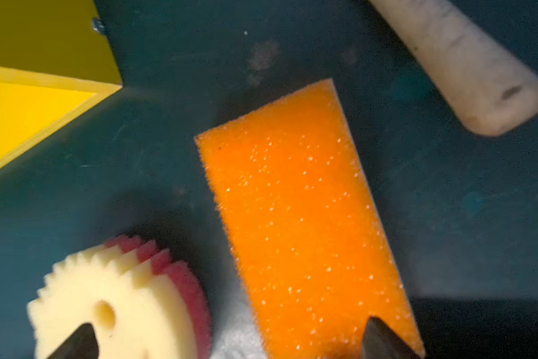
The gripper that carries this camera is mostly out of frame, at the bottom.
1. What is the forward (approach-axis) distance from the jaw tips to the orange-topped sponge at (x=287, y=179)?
6.1 centimetres
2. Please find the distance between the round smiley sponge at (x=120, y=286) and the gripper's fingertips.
8.4 centimetres
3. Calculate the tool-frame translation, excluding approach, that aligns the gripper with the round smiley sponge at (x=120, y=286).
5.1 centimetres left, 3.9 centimetres down
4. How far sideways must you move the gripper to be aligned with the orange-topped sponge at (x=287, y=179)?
3.1 centimetres right
